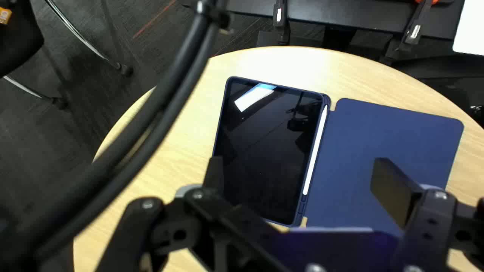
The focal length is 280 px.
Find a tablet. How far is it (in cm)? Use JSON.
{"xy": [273, 114], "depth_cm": 50.8}
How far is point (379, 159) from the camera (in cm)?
15.5
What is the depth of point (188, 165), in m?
0.561
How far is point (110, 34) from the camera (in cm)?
140.5
